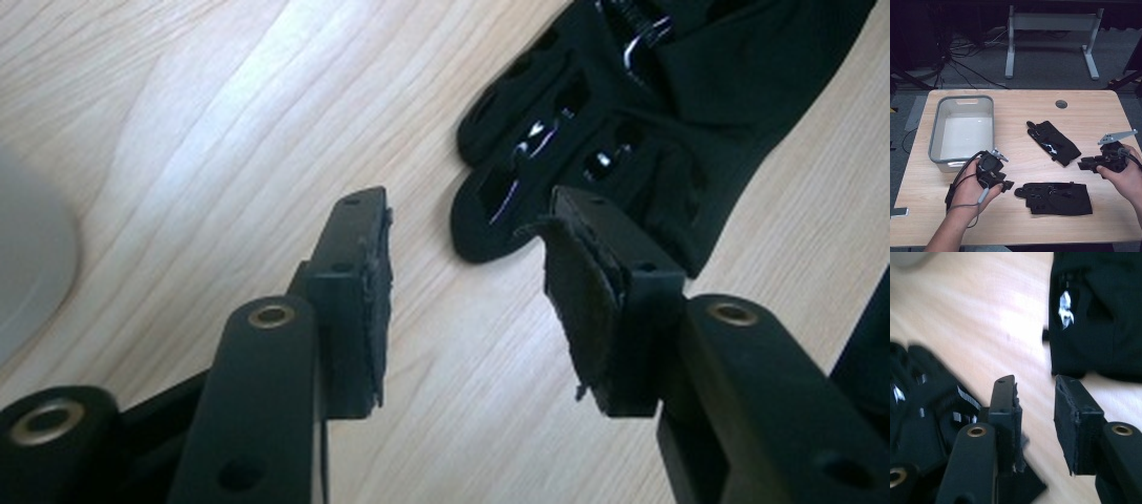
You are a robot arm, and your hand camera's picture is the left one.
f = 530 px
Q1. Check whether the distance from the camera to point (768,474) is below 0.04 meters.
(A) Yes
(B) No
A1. (B)

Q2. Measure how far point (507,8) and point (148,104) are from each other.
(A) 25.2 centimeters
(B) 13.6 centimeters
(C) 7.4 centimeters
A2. (B)

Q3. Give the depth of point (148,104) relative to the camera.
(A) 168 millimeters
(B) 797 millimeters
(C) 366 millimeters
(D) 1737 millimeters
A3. (A)

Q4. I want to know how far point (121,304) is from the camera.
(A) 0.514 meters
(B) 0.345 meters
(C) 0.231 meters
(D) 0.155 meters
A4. (D)

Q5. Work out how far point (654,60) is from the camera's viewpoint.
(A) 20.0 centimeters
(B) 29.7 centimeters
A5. (A)

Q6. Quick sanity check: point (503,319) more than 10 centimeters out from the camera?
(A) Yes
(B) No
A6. (A)

